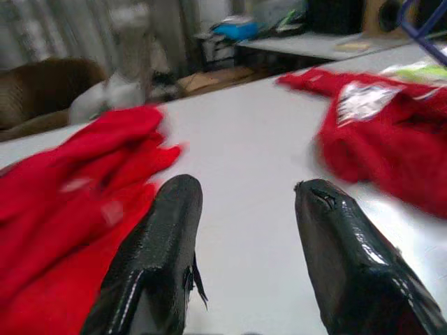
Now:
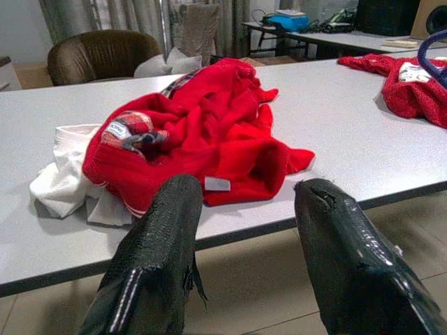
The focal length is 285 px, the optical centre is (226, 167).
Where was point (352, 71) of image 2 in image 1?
[291, 95]
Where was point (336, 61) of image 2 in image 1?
[275, 80]
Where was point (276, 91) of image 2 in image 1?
[178, 149]
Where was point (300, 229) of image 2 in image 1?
on the gripper
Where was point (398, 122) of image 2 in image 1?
hidden
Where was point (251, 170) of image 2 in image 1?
out of view
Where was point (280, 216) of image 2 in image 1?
out of view
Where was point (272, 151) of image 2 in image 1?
out of view
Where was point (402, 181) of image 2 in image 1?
out of view
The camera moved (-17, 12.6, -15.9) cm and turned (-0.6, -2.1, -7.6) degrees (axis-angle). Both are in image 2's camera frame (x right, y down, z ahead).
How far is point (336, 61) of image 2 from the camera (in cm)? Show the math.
Same point in image 1: (275, 80)
Lens distortion: small
With the camera's turn undone = (275, 80) rotated by (0.6, 2.1, 7.6) degrees = (297, 84)
Parallax in x = 297 - 336 = -39 px
Pixels from centre = 297 - 226 = 71 px
Depth = (focal length * move right - pixels from centre * move ahead) / parallax = (285 * (-17) - 71 * (-15.9)) / (-39) = (-4845 - (-1128.9)) / (-39) = -3716.1 / (-39) = 95.3 cm
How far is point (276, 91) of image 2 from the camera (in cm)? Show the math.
Same point in image 1: (178, 149)
Lens distortion: small
With the camera's turn undone = (178, 149) rotated by (0.6, 2.1, 7.6) degrees = (192, 141)
Parallax in x = 192 - 276 = -84 px
Pixels from centre = 192 - 226 = -34 px
Depth = (focal length * move right - pixels from centre * move ahead) / parallax = (285 * (-17) - (-34) * (-15.9)) / (-84) = (-4845 - 540.6) / (-84) = -5385.6 / (-84) = 64.1 cm
